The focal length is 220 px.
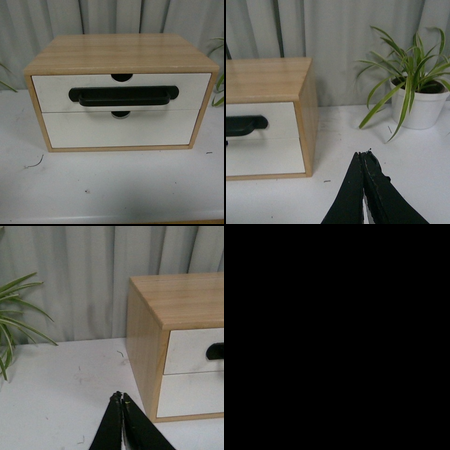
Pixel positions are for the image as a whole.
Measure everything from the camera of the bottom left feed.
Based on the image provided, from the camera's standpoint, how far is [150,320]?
370mm

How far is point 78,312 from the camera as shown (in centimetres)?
60.6

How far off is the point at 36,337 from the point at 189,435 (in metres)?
0.45

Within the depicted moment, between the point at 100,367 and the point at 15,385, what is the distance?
0.21 metres

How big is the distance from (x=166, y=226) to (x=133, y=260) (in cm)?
10.1

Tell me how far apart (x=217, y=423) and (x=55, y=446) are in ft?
0.97

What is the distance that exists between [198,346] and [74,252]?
35.9 cm

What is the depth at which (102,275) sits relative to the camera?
1.862 ft

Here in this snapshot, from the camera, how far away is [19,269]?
1.712 feet

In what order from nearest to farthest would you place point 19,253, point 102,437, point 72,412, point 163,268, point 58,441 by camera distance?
1. point 102,437
2. point 58,441
3. point 72,412
4. point 19,253
5. point 163,268

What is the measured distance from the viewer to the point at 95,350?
621 mm

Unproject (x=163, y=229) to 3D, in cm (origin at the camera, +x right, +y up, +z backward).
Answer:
(12.0, 25.4, -53.4)

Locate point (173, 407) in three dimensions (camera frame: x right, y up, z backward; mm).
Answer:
(109, -123, -395)

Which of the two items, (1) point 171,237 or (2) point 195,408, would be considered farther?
(1) point 171,237

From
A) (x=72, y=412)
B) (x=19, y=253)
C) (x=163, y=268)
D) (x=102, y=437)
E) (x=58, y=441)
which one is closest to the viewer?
(x=102, y=437)

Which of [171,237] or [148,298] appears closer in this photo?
[148,298]

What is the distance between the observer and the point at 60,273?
21.59 inches

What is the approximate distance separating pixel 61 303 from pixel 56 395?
0.25m

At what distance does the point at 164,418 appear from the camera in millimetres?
408

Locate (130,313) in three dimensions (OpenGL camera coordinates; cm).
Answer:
(4.3, 5.8, -53.6)

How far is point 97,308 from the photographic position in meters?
0.61

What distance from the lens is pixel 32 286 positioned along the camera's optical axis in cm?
54.9

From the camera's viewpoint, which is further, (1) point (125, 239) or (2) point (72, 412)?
(1) point (125, 239)
